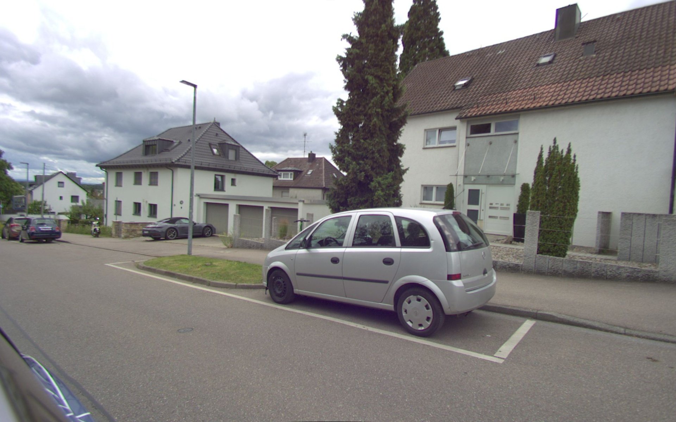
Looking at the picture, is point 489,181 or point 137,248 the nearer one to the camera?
point 489,181

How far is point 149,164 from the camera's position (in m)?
31.2

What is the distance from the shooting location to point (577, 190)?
8.92 meters

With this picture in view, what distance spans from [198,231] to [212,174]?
1018cm

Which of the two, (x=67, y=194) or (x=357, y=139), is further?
(x=67, y=194)

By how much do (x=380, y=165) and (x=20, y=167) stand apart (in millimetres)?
33794

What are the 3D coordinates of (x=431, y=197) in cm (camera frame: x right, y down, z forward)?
(504, -62, 1791)

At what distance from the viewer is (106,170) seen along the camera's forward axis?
35467mm

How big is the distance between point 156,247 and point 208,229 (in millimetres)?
4010

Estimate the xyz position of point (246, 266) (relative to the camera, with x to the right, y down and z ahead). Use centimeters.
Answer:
(-247, 158, 1008)

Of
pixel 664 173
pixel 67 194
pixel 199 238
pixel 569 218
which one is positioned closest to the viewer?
pixel 569 218

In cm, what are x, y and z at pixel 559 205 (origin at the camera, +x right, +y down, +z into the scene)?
(576, -11, 892)

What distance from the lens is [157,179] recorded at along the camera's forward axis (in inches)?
1193

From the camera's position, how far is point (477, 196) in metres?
15.1

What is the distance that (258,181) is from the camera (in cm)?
3566

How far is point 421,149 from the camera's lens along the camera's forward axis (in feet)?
58.4

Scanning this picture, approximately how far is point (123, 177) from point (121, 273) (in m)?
28.3

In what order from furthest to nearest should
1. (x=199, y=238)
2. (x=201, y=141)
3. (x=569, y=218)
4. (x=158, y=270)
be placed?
1. (x=201, y=141)
2. (x=199, y=238)
3. (x=158, y=270)
4. (x=569, y=218)

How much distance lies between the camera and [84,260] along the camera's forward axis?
13.5 m

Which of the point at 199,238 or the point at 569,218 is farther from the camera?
the point at 199,238

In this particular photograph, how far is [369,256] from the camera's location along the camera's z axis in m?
4.78

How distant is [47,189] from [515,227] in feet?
251

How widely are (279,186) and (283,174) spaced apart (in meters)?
1.82
